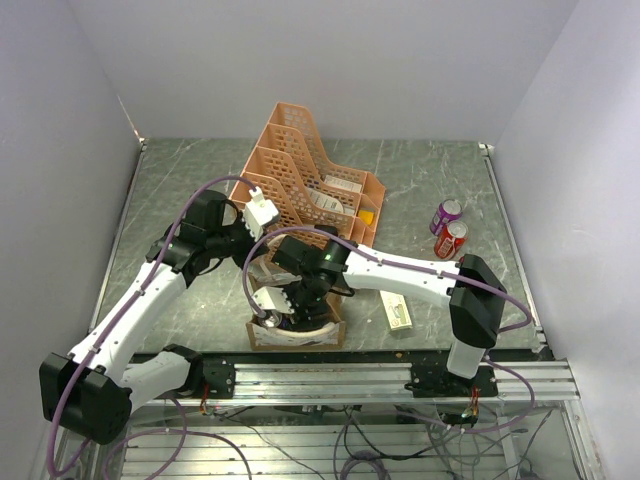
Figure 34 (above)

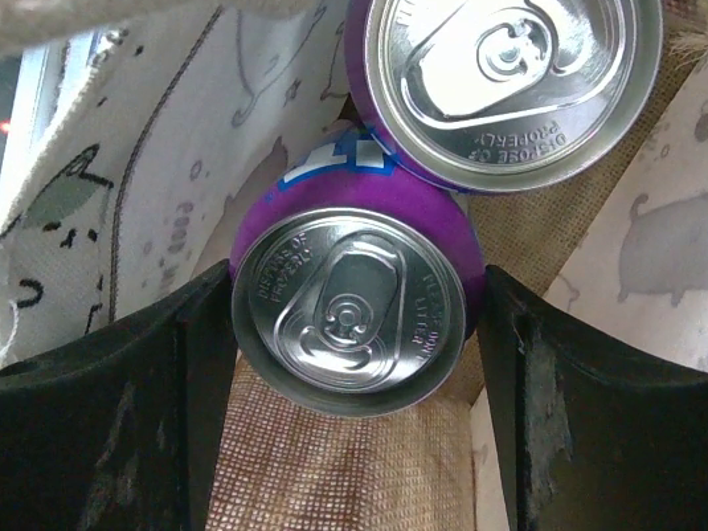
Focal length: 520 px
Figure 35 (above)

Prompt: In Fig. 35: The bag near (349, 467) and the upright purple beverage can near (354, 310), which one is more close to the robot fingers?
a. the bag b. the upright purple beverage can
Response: b

